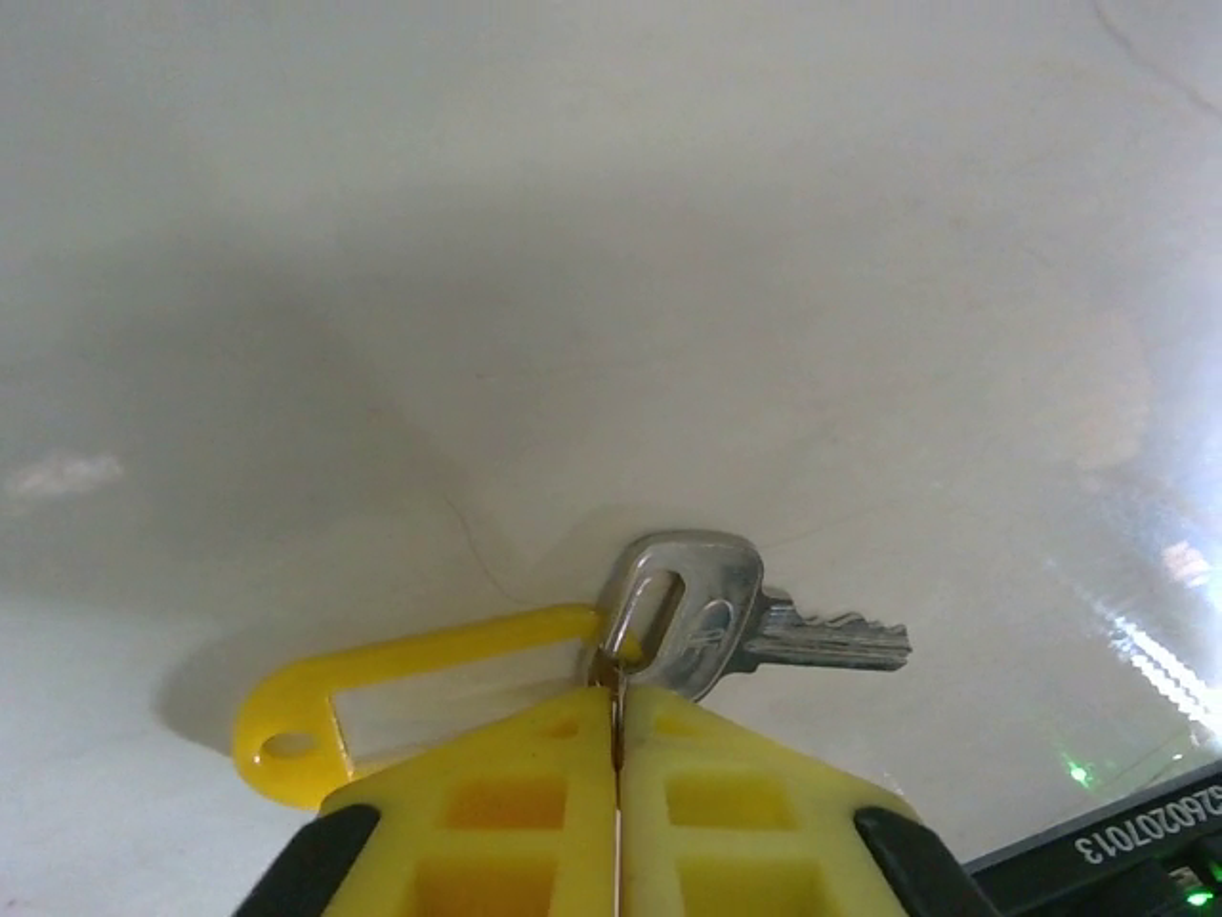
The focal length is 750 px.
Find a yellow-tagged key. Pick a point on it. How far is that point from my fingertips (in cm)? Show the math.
Where the fingertips would meet: pixel (618, 726), depth ≈ 9.4 cm
Yellow-tagged key: pixel (422, 688), depth ≈ 9.0 cm
Ahead = object depth - fingertip depth = 9.0 - 9.4 = -0.4 cm
Right of the fingertips ≈ -2.4 cm
Down from the fingertips ≈ -0.6 cm
Distance = sqrt(ahead^2 + right^2 + down^2) = sqrt((-0.4)^2 + (-2.4)^2 + (-0.6)^2) = 2.5 cm
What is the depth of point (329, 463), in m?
0.07
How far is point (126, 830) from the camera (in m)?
0.09
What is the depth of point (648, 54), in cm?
6.1
